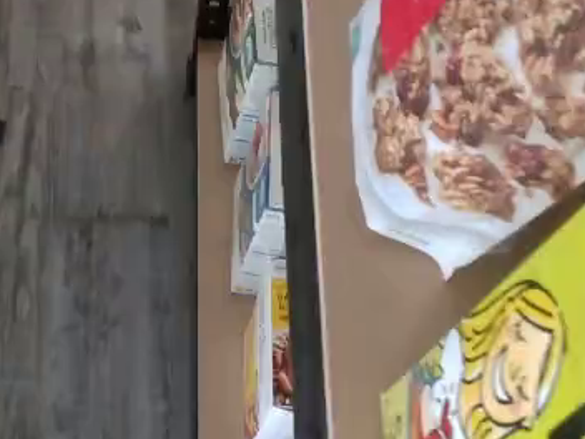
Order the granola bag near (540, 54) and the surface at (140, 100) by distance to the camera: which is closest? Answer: granola bag near (540, 54)
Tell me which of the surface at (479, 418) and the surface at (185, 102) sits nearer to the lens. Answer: surface at (479, 418)
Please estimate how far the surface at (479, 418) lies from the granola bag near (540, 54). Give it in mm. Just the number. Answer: 100
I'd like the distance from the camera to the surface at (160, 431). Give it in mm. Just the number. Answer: 1060
